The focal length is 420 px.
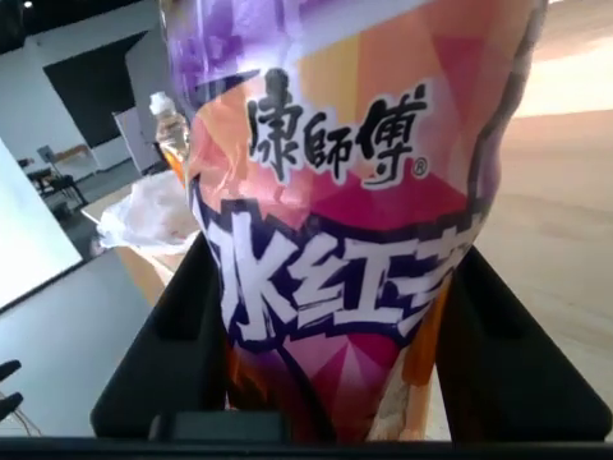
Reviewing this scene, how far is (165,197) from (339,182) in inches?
31.59

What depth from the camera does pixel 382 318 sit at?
0.238 ft

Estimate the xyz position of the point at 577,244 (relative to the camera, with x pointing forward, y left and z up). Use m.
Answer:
(0.343, -0.220, -0.012)

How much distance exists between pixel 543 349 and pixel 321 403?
4.2 centimetres

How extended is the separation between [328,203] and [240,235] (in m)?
0.01

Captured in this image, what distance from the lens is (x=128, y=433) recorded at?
2.52 inches

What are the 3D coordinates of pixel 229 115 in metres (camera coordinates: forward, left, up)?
(0.060, 0.011, 0.016)

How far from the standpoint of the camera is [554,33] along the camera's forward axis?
1.781 feet

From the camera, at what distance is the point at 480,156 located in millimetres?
63

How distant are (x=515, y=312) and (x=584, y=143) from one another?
0.49 meters

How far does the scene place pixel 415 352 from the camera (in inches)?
3.32

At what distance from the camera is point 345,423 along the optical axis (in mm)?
85

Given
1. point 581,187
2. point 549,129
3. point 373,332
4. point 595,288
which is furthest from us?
point 549,129

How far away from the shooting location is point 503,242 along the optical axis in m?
0.38

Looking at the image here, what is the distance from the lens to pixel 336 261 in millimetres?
66

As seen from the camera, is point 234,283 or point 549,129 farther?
point 549,129

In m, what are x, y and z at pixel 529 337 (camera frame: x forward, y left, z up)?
(0.079, -0.042, -0.020)

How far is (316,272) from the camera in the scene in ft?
0.22

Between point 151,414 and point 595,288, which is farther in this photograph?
point 595,288

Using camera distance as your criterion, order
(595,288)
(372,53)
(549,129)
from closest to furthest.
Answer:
(372,53) < (595,288) < (549,129)

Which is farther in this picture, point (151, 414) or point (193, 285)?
point (193, 285)

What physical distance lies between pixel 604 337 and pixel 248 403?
0.27 meters

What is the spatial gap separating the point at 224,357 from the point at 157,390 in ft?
0.06
